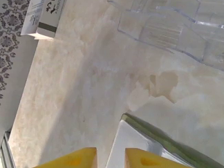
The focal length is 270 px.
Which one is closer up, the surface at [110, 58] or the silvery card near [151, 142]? The silvery card near [151, 142]
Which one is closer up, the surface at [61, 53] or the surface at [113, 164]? The surface at [113, 164]
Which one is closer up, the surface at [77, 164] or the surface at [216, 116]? The surface at [77, 164]
